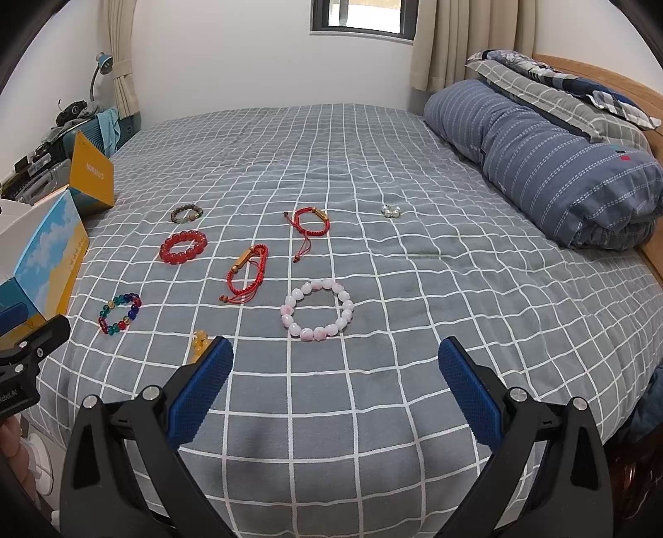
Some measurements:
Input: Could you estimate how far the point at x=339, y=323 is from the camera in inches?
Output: 9.2 inches.
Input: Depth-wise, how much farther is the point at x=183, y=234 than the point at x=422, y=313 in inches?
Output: 2.7 inches.
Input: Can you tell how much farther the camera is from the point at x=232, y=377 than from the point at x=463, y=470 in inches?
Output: 2.3 inches.
